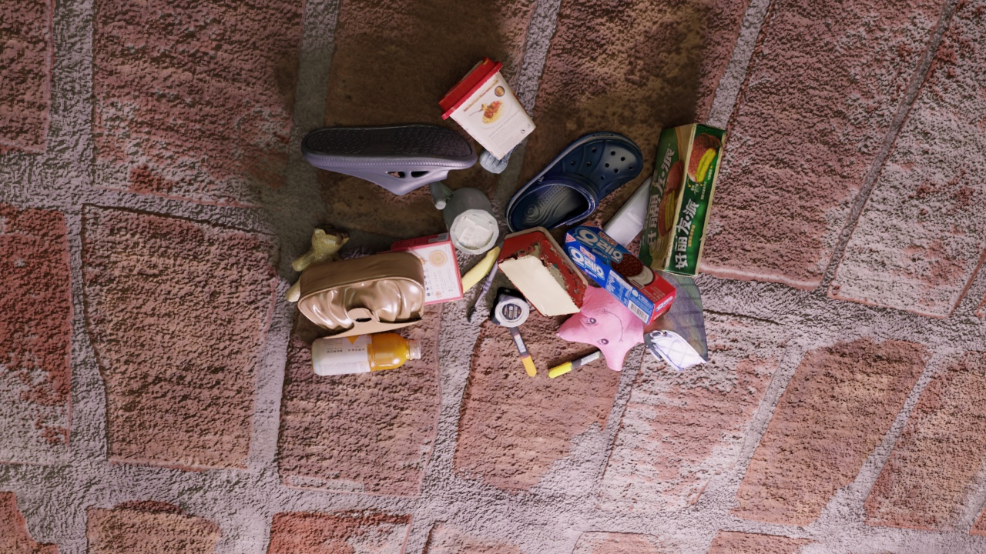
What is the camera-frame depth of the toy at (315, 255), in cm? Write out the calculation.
Opposite edges: (336, 230), (288, 301)
Real size parallel to the image plane ≈ 14.3 cm
Apparent size = √((336 − 288)² + (301 − 230)²) = 86 px
Focal length ≈ 710 px
Distance from the camera = focal length × real size ÷ apparent size = 710 × 14.3 ÷ 86 = 118.1 cm
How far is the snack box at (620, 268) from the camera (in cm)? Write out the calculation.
Opposite edges: (567, 230), (666, 313)
Real size parallel to the image plane ≈ 21.4 cm
Apparent size = √((666 − 567)² + (313 − 230)²) = 129 px
Distance from the camera = focal length × real size ÷ apparent size = 710 × 21.4 ÷ 129 = 117.8 cm
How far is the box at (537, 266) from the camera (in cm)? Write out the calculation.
Opposite edges: (509, 233), (574, 313)
Real size parallel to the image plane ≈ 17.6 cm
Apparent size = √((574 − 509)² + (313 − 233)²) = 103 px
Distance from the camera = focal length × real size ÷ apparent size = 710 × 17.6 ÷ 103 = 121.3 cm
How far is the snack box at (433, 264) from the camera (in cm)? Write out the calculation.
Opposite edges: (421, 236), (434, 303)
Real size parallel to the image plane ≈ 11.7 cm
Apparent size = √((434 − 421)² + (303 − 236)²) = 68 px
Distance from the camera = focal length × real size ÷ apparent size = 710 × 11.7 ÷ 68 = 122.2 cm
